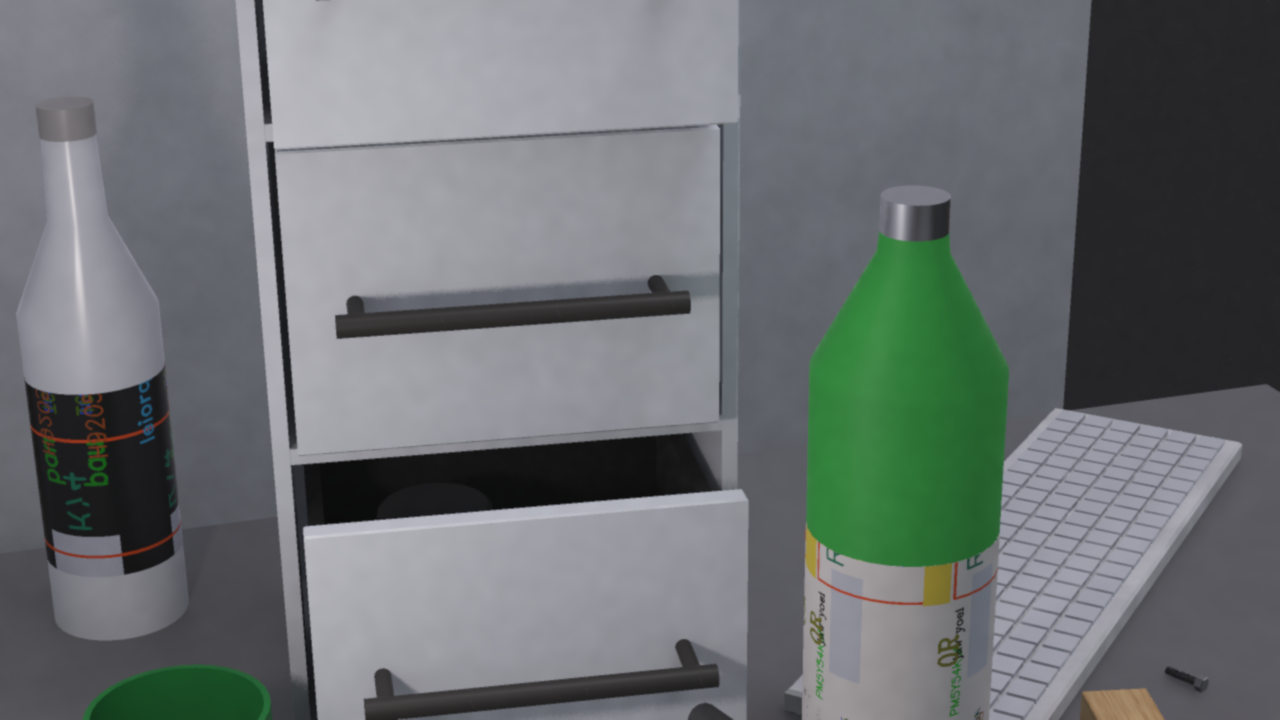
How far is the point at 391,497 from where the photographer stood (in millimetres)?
1058

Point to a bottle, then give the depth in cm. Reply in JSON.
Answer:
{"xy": [98, 403], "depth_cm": 112.2}

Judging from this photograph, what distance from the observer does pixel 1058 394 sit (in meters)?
1.85

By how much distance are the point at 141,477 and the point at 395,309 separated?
0.837ft

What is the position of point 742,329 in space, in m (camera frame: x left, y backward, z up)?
(-0.085, -1.732, 0.025)

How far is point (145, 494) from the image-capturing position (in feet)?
3.78

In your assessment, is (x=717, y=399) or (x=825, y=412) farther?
(x=717, y=399)

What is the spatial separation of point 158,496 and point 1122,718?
535 mm

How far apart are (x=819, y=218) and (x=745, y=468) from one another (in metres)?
0.39

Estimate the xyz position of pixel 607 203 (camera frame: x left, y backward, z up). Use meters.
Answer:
(0.015, -0.971, 0.073)

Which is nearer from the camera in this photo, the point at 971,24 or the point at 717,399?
the point at 717,399

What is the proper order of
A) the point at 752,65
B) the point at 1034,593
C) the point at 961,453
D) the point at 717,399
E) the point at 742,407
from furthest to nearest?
1. the point at 742,407
2. the point at 752,65
3. the point at 1034,593
4. the point at 717,399
5. the point at 961,453

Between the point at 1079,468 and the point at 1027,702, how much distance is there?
301mm

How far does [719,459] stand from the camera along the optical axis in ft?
3.44

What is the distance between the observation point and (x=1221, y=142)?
447.4 cm

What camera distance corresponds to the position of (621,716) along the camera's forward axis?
3.270 ft

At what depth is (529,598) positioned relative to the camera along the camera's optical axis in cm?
96.5

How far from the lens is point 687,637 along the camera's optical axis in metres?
0.99
